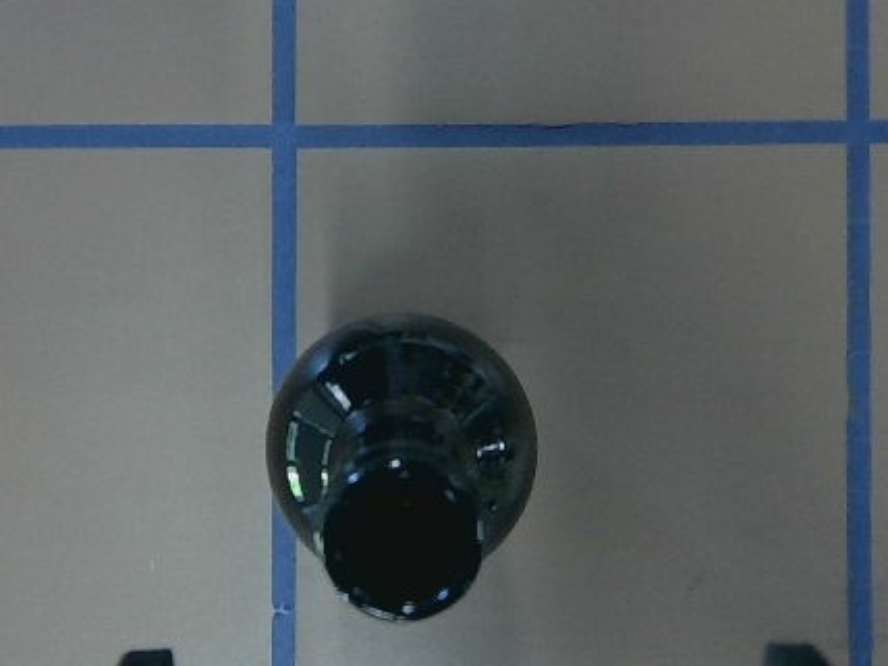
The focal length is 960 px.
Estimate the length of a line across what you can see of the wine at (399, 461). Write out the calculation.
True span ≈ 7.1 cm
Edges: (300, 535), (515, 376)
Apparent span = sqrt((515 - 300)^2 + (535 - 376)^2) = 267 px
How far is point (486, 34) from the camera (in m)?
0.403
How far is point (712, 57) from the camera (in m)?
0.402
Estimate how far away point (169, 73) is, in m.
0.405
